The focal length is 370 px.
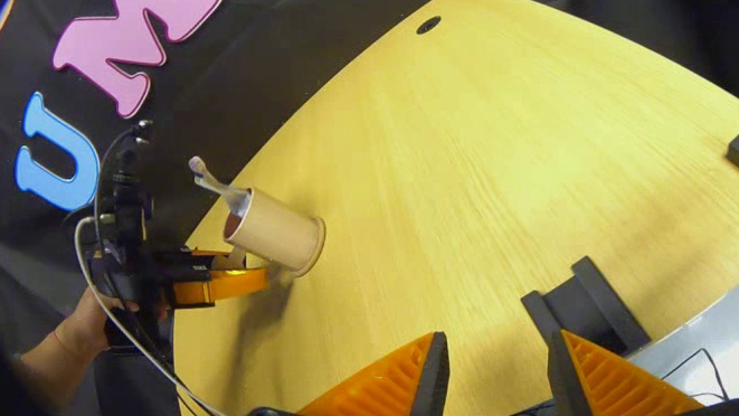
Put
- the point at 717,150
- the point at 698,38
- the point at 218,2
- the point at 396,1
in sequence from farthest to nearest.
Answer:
the point at 396,1 > the point at 218,2 > the point at 698,38 > the point at 717,150

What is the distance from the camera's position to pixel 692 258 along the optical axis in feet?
0.412

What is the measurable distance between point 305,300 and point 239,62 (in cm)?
57.6

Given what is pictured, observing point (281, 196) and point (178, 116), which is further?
point (178, 116)

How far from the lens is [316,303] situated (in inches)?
15.17

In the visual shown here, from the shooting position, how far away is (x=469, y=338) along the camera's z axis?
223 millimetres

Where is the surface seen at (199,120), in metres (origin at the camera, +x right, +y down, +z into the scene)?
(-0.416, -0.214, 0.760)

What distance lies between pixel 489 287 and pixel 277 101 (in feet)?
2.335

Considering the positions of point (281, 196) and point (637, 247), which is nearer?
point (637, 247)

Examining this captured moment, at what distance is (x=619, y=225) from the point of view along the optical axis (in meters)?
0.171

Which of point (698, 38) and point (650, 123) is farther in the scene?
point (698, 38)

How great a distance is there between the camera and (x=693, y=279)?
0.121 metres

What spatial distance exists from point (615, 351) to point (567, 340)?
0.168 feet

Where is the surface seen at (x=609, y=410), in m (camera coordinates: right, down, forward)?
(0.059, 0.067, 0.068)

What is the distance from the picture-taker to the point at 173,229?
0.972m

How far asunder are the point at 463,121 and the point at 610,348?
11.08 inches

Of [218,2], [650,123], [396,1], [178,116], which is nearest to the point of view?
[650,123]

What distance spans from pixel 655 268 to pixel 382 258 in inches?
9.31

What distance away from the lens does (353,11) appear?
0.651m

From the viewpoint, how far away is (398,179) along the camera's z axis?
380 millimetres

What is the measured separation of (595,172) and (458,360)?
173 millimetres

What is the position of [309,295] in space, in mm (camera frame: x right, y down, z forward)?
(-75, 114, 405)

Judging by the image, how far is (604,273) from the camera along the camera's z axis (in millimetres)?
166
